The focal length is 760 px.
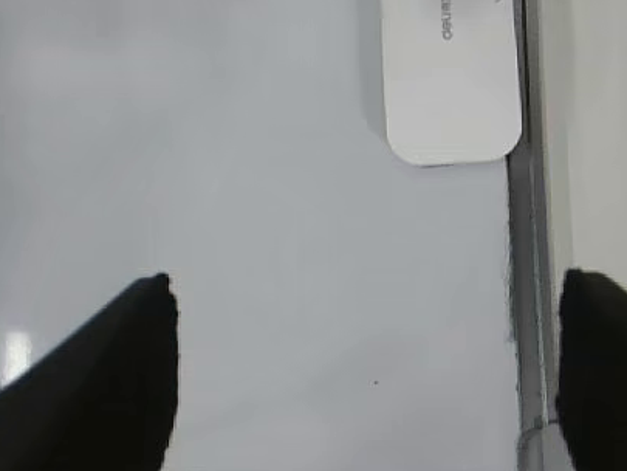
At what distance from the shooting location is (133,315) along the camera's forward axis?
10.5cm

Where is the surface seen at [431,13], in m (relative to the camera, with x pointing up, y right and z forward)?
(0.106, 0.056, 0.352)

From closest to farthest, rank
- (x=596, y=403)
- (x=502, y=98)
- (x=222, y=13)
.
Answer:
(x=596, y=403)
(x=502, y=98)
(x=222, y=13)

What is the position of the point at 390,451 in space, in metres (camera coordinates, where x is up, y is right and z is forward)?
(-0.097, 0.035, 0.354)

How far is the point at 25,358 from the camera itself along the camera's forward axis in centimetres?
39.7

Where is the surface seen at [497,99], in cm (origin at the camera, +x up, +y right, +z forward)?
(6.1, 8.4, 33.7)

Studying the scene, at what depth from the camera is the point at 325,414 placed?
36.5 centimetres

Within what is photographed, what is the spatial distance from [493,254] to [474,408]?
0.228 ft

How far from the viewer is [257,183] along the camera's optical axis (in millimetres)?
382

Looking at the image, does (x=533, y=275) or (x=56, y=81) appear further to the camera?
(x=56, y=81)

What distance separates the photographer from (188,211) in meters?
0.39

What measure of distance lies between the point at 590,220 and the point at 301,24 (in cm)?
17.4

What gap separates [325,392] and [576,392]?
0.862 ft

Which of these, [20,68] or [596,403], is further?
[20,68]

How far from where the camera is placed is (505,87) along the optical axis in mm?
336

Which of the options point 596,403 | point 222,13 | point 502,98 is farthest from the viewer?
point 222,13

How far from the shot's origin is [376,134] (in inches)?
14.59

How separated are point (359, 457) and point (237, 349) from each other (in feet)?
0.25

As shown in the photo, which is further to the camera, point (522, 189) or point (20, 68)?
point (20, 68)

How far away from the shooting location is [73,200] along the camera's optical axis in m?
0.40

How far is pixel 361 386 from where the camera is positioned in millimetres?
362

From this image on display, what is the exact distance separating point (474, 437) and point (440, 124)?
0.465 ft

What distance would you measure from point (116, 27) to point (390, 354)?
222 mm
